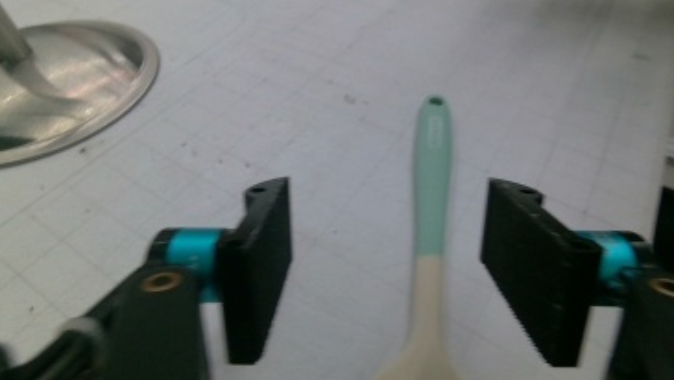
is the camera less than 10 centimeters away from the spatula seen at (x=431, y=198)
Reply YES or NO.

NO

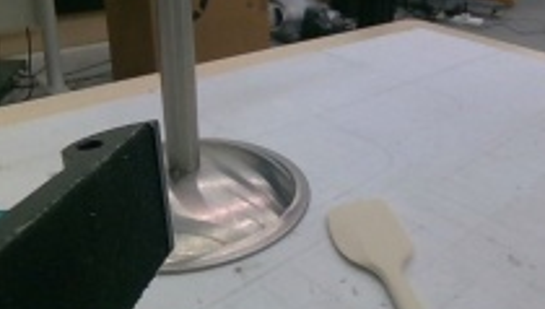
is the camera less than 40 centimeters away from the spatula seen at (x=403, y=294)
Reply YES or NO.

YES

